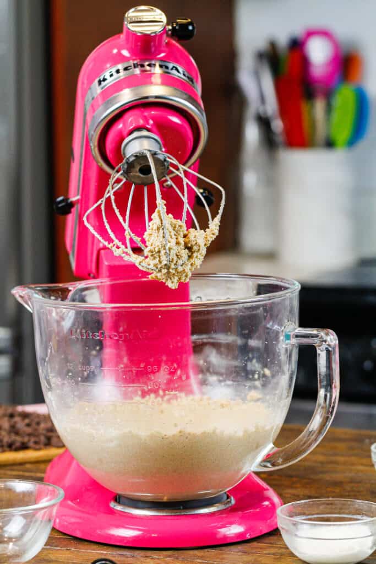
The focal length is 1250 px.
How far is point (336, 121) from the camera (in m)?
1.85
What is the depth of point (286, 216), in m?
1.89
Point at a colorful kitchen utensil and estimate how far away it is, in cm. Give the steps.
Pixel: (292, 110)
Endpoints: (285, 75), (298, 146)
Size in pixels = √((298 - 285)² + (146 - 75)²) = 72 px
Real size ≈ 10.9 cm
Depth = focal length · real size / size in pixels = 1250 · 10.9 / 72 = 189.2 cm
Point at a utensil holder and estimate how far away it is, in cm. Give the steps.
Pixel: (315, 208)
Endpoints: (312, 149), (319, 267)
Size in pixels = √((319 - 312)² + (267 - 149)²) = 118 px
Real size ≈ 17.7 cm
Depth = focal length · real size / size in pixels = 1250 · 17.7 / 118 = 187.5 cm
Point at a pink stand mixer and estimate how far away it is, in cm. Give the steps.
Pixel: (109, 247)
Endpoints: (124, 18), (180, 547)
Size in pixels = √((180 - 124)² + (547 - 18)²) = 532 px
Real size ≈ 41.4 cm
Depth = focal length · real size / size in pixels = 1250 · 41.4 / 532 = 97.3 cm
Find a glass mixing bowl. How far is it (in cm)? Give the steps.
Pixel: (175, 378)
Endpoints: (38, 367), (336, 394)
Size in pixels = √((336 - 38)² + (394 - 367)²) = 299 px
Real size ≈ 22.4 cm
Depth = focal length · real size / size in pixels = 1250 · 22.4 / 299 = 93.6 cm
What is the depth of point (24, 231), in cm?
165.1
